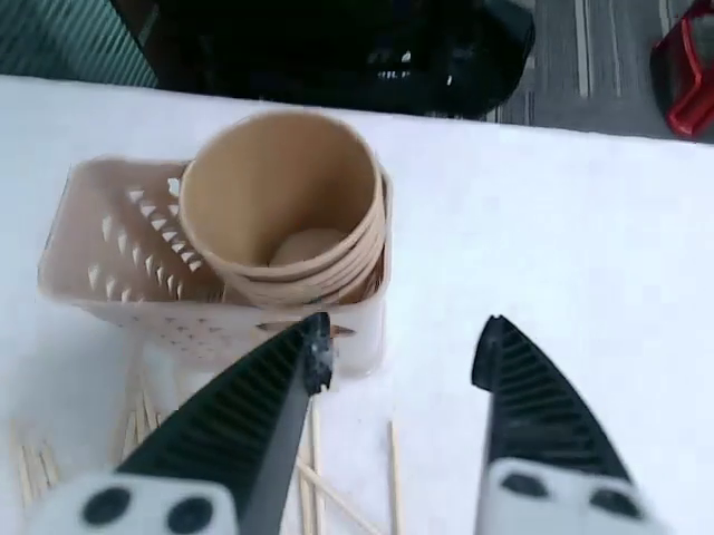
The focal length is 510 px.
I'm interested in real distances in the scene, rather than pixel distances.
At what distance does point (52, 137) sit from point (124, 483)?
19.26 inches

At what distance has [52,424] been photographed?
360 mm

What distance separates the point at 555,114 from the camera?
4.163 ft

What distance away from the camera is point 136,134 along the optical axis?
1.531 feet

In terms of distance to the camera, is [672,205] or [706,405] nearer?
[706,405]

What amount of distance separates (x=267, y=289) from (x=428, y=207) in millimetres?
232

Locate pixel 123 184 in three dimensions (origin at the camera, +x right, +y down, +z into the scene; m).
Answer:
(-0.115, -0.039, 0.258)

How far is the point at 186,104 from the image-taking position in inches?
18.68

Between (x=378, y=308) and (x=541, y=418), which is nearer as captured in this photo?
(x=541, y=418)

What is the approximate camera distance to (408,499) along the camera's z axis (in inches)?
12.60

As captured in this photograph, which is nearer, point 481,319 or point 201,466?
point 201,466

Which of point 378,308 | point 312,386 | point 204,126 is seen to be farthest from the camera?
point 204,126

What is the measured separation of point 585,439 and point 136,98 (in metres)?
0.500

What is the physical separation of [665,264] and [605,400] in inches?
4.48

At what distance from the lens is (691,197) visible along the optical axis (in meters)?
0.390

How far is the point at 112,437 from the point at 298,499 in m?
0.138

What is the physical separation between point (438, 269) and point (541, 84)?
1.115m

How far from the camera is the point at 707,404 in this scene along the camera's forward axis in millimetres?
328

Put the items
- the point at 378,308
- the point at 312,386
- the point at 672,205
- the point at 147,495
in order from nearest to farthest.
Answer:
the point at 147,495, the point at 312,386, the point at 378,308, the point at 672,205

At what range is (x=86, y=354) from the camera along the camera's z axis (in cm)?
38.1

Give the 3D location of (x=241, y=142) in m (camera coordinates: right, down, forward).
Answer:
(-0.047, -0.052, 0.221)

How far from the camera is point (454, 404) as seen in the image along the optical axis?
1.122ft

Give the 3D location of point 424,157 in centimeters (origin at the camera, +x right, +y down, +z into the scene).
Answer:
(6.2, -8.6, 42.4)
